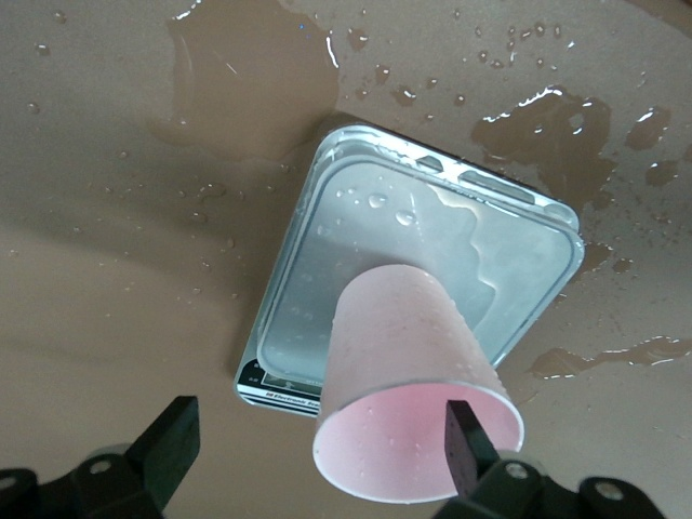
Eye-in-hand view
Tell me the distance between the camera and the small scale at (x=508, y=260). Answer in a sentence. From the lens, the small scale at (x=508, y=260) is about 21 cm away.
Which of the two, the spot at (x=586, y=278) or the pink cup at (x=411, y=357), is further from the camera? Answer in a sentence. Comparing the pink cup at (x=411, y=357) and the spot at (x=586, y=278), the more distant object is the spot at (x=586, y=278).
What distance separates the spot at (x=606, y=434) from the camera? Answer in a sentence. The estimated depth of the spot at (x=606, y=434) from the camera is 37 cm.
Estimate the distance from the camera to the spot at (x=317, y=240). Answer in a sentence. From the lens, the spot at (x=317, y=240) is about 20 cm away.
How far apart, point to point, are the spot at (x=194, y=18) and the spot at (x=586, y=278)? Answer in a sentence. The Euclidean distance from the spot at (x=194, y=18) to the spot at (x=586, y=278) measures 26 cm.
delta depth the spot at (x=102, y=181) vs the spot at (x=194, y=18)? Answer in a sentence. The front-to-back separation from the spot at (x=194, y=18) back to the spot at (x=102, y=181) is 4 cm.
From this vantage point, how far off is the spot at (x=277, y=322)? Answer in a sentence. In this image, the depth of the spot at (x=277, y=322) is roughly 23 cm.
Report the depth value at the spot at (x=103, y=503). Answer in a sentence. The range from the camera to the spot at (x=103, y=503) is 9 cm.
